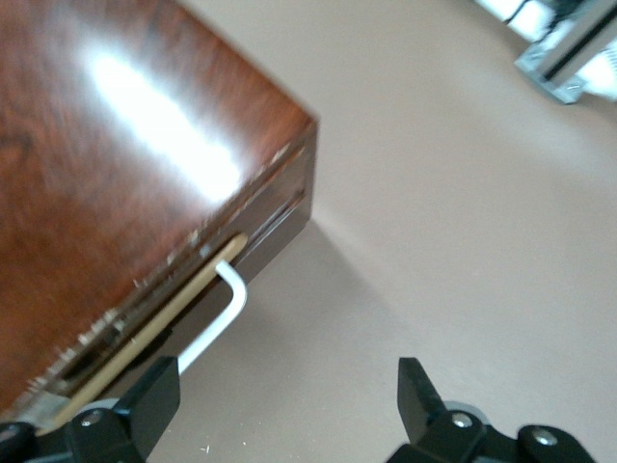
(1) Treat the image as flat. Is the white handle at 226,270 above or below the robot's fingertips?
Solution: The white handle at 226,270 appears above the robot's fingertips in the image.
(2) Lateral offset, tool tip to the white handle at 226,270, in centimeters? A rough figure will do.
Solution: Something like 4 centimeters to the left.
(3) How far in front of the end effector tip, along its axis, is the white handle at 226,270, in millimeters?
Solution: 72 millimeters or so.
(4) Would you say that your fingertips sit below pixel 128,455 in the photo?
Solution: No.
